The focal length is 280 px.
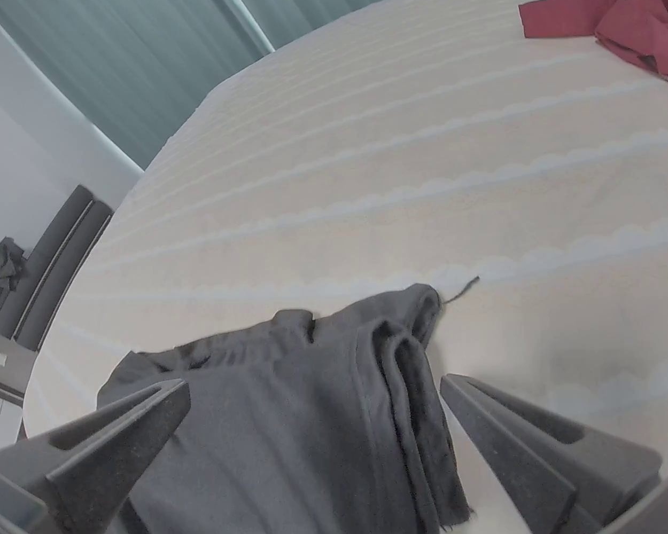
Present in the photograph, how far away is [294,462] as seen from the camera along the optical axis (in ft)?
0.391

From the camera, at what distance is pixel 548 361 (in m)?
0.116

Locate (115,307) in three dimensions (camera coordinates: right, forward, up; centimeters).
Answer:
(-33.3, 34.9, -6.8)

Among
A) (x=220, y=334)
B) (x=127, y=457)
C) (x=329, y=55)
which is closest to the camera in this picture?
(x=127, y=457)

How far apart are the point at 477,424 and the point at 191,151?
74.7 cm

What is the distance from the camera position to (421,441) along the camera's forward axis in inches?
4.53

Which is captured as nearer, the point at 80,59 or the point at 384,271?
the point at 384,271

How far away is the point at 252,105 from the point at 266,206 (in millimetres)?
432

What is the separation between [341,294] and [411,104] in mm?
232

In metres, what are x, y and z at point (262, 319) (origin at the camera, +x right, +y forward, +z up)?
(-0.056, 0.211, -0.041)

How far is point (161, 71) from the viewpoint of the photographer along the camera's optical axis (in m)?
1.248

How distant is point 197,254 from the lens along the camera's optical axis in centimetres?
30.8

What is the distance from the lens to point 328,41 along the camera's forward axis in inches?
24.63

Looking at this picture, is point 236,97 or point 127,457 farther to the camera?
point 236,97

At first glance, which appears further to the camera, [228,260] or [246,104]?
[246,104]

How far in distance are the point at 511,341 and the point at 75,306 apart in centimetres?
74.3

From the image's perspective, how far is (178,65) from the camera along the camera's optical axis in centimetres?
122.7

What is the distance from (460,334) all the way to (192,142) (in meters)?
0.787

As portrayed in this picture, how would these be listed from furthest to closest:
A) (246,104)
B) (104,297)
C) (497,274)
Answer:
(246,104) > (104,297) > (497,274)

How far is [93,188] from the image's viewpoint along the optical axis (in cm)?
157.5

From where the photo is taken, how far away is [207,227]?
33.3cm

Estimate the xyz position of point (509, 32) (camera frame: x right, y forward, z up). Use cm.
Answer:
(25.8, 27.5, 32.0)

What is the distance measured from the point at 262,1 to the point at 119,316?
1.482 m
